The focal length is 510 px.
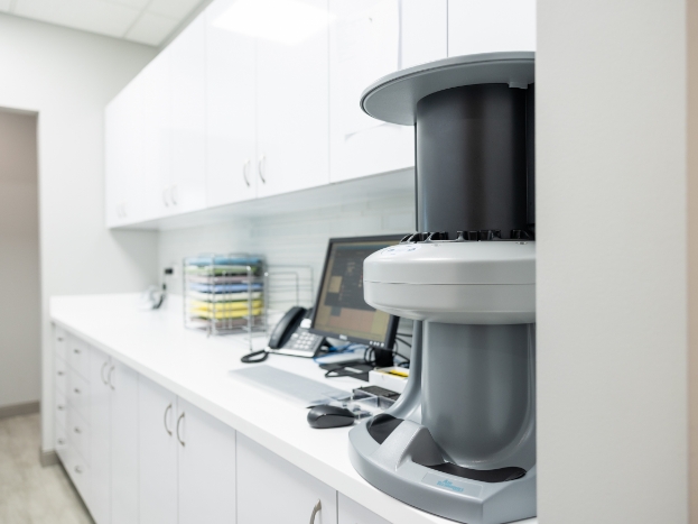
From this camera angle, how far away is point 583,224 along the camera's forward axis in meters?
0.50

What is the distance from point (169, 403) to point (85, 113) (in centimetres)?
276

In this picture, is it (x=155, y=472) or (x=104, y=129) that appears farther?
(x=104, y=129)

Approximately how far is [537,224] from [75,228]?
3.61 m

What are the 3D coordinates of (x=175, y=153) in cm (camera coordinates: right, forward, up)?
(-85, 251, 53)

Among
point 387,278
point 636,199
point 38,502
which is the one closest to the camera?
point 636,199

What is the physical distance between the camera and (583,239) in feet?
1.65

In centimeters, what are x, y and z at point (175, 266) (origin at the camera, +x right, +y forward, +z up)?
(-121, 359, -3)

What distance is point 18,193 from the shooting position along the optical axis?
435 cm

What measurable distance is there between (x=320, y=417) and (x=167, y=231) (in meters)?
3.04

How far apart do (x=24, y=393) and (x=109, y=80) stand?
2.68 meters

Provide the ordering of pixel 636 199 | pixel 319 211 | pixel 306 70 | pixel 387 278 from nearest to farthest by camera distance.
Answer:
pixel 636 199 → pixel 387 278 → pixel 306 70 → pixel 319 211

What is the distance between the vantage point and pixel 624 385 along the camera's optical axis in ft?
1.53

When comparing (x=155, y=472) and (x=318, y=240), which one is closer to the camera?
(x=155, y=472)

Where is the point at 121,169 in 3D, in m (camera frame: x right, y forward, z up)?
(-1.45, 3.27, 0.58)

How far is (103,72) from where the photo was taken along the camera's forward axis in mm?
3601

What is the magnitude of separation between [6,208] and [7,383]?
1446 millimetres

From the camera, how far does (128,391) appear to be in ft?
6.35

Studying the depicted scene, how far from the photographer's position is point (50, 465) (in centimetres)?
331

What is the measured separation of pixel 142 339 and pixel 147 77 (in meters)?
1.51

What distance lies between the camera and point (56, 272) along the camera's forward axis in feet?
11.2

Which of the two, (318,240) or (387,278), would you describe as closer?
(387,278)

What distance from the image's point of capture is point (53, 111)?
3423 millimetres
